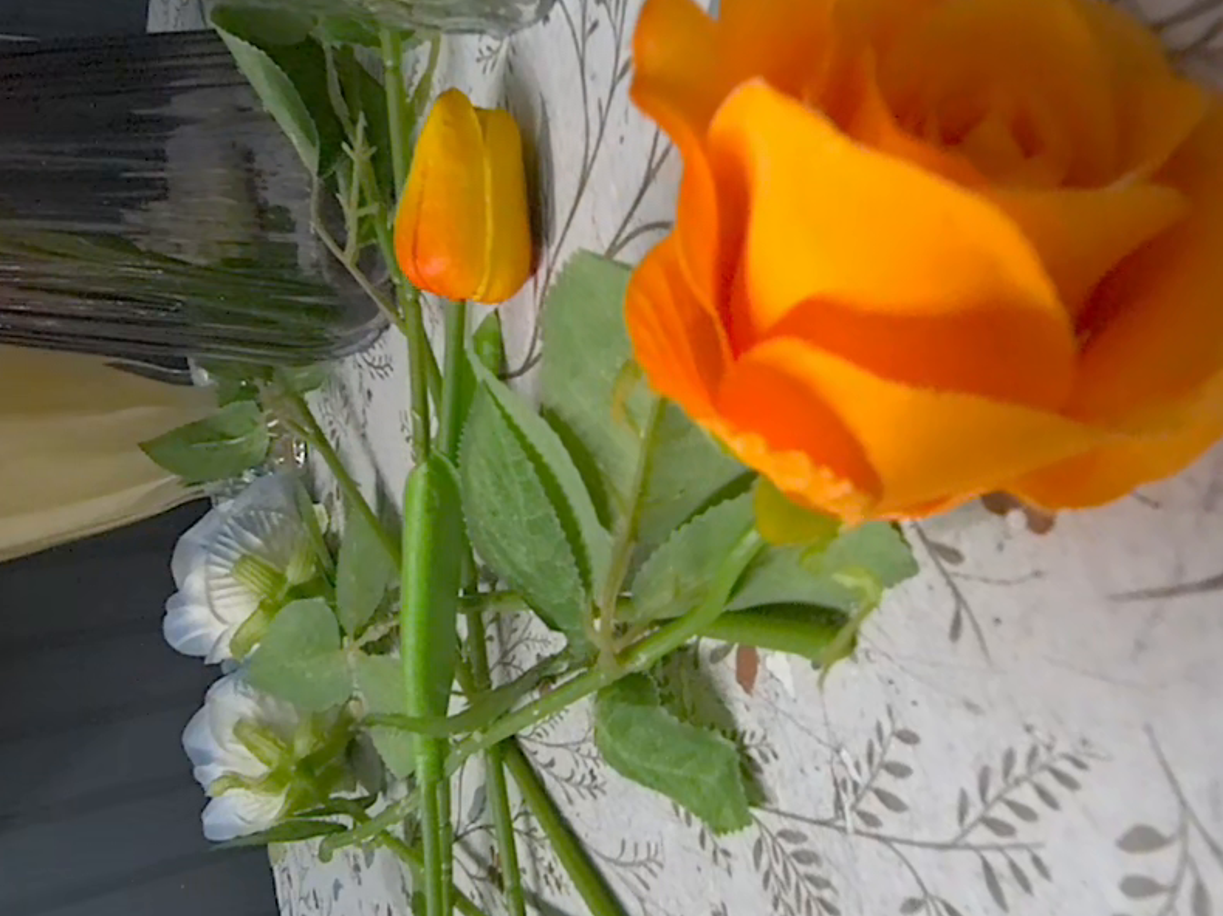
1. Which way, left or right, is the correct direction to pan the camera to centre the orange rose @ (962,290)?
right
2. Sorting detections by x descending, would the orange rose @ (962,290) come before or after an object sitting exactly at the image centre?
before
